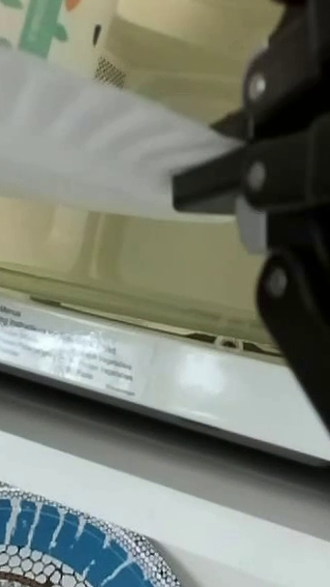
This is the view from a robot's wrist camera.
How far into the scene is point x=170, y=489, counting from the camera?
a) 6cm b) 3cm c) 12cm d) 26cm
d
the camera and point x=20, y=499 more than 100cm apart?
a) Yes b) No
b
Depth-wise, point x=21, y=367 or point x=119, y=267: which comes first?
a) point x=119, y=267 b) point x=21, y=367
b
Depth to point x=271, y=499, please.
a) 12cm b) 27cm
b
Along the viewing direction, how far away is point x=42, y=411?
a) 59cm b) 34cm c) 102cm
b
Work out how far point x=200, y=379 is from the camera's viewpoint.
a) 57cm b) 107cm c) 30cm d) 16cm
c
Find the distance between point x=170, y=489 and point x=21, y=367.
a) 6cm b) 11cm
b
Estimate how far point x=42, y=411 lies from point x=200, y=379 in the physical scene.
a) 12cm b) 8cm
b
